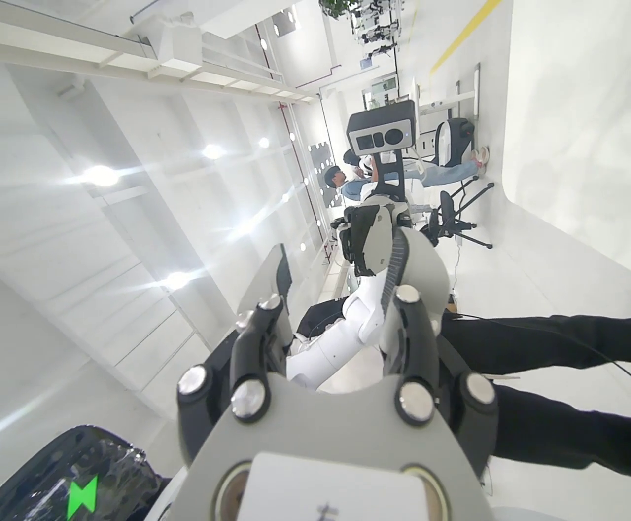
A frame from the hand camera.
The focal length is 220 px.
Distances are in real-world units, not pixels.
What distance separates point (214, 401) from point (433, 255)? 9.2 centimetres
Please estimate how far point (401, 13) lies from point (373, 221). 780.6 centimetres
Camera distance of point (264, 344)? 7.4 centimetres
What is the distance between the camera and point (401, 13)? 537.3 centimetres
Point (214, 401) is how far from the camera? 6.4 centimetres
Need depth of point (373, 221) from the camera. 17.9 centimetres
